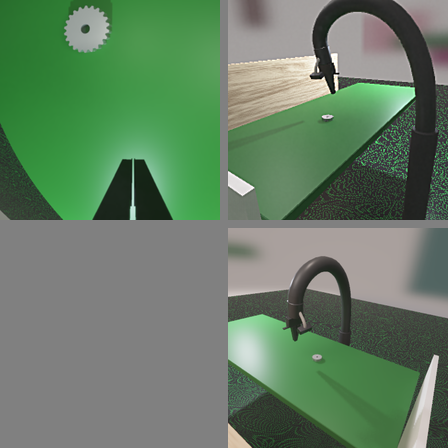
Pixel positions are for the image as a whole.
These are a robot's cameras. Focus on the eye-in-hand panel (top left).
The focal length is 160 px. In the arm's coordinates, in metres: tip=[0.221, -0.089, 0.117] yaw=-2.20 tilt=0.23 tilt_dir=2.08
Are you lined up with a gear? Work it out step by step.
Gear: at (95, 31)
Where the gripper would land: (140, 116)
Error right in the picture ≈ -0.048 m
Error up in the picture ≈ 0.103 m
Picture right, in the arm's axes = (cos(yaw), sin(yaw)) = (cos(-2.20), sin(-2.20)) = (-0.589, -0.808)
Picture up, in the arm's axes = (-sin(yaw), cos(yaw)) = (0.808, -0.589)
Move = error right * picture right + error up * picture up = -0.048 * (-0.589, -0.808) + 0.103 * (0.808, -0.589) = (0.111, -0.022) m
Goal = tip + move = (0.221, -0.089) + (0.111, -0.022) = (0.332, -0.111) m
Length of the move = sqrt(0.111^2 + (-0.022)^2) = 0.113 m
Lined up (within 0.02 m)? 0.113 >= 0.02, so no
